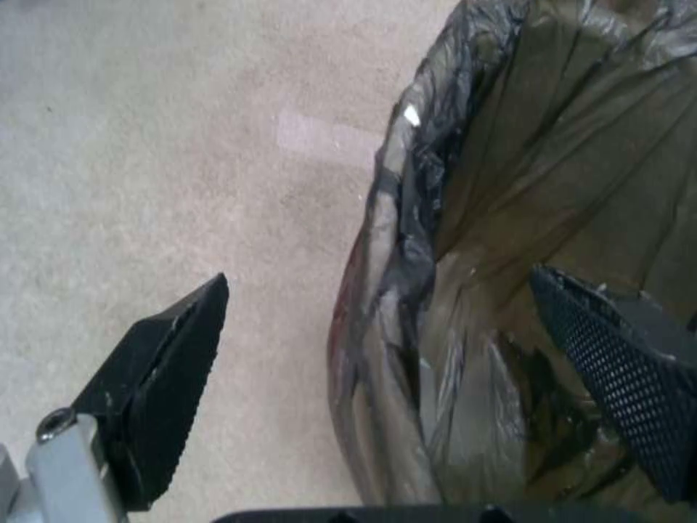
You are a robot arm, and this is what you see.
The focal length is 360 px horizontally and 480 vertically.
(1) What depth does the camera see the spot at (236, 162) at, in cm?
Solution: 42 centimetres
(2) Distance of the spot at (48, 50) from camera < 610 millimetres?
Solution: yes
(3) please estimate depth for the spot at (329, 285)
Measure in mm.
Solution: 397 millimetres
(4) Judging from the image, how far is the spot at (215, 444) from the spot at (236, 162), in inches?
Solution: 9 inches
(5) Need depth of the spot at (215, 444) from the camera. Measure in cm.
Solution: 33 centimetres
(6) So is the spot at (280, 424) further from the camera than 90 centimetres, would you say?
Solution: no
